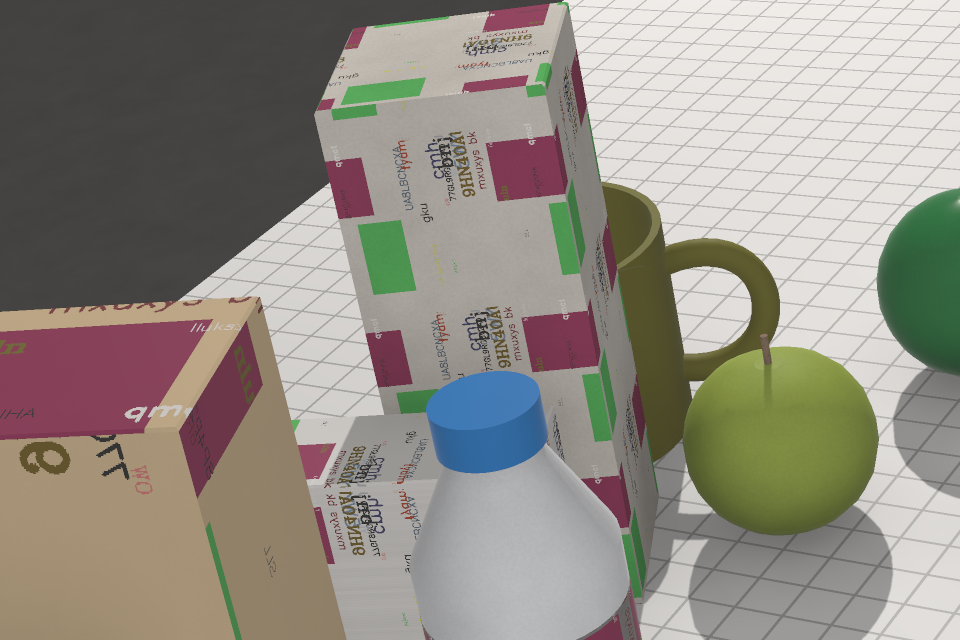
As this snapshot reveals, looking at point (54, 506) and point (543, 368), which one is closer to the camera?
point (54, 506)

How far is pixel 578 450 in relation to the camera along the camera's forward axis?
86.7 cm

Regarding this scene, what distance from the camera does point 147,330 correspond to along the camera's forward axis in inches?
25.58

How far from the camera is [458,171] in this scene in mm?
826

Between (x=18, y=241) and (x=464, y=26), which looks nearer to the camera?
(x=464, y=26)

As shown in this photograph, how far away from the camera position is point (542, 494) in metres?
0.71

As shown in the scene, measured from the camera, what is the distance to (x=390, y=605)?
0.84m

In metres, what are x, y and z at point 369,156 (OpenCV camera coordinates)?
(-0.033, -0.049, 0.827)

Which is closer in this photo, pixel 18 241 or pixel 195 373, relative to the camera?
pixel 195 373

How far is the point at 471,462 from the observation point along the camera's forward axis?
27.91 inches

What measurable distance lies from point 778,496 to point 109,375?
0.31m

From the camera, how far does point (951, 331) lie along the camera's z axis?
3.101 ft

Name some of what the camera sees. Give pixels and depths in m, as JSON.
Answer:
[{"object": "bottle", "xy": [514, 527], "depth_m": 0.712}]

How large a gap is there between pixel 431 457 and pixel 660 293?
0.16 meters

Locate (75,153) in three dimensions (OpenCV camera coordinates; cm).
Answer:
(-48.8, -20.1, 333.8)

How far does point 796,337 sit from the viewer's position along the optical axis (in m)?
1.03

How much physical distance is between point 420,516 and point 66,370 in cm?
20.4

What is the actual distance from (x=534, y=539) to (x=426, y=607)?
0.124ft
